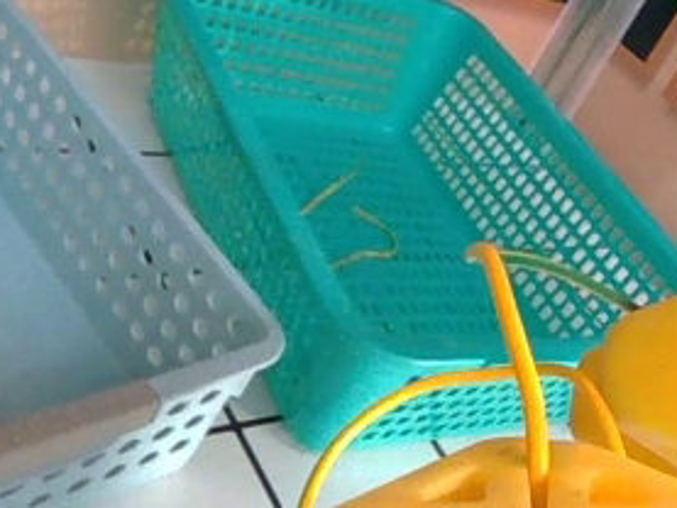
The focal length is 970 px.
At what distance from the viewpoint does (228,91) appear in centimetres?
47.5

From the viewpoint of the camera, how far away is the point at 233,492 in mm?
436

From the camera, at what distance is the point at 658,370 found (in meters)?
0.129

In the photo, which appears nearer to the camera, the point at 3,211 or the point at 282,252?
the point at 282,252

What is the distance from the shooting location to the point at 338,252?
59.3 centimetres

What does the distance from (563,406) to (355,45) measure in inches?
11.94

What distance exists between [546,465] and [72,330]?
40.4cm

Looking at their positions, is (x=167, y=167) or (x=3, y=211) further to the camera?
(x=167, y=167)

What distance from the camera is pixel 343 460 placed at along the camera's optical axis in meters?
0.472

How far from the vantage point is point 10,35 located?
497mm

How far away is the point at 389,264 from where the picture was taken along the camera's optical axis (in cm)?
60.3

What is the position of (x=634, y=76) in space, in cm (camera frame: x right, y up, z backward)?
(26.1, 15.6, -82.1)

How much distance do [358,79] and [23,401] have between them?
36.1 centimetres

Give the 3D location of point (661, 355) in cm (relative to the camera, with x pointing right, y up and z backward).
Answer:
(4.4, -1.4, -13.0)

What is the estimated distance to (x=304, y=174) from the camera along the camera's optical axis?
2.104ft

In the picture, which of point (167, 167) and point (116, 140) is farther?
point (167, 167)

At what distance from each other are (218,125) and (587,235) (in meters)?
0.237
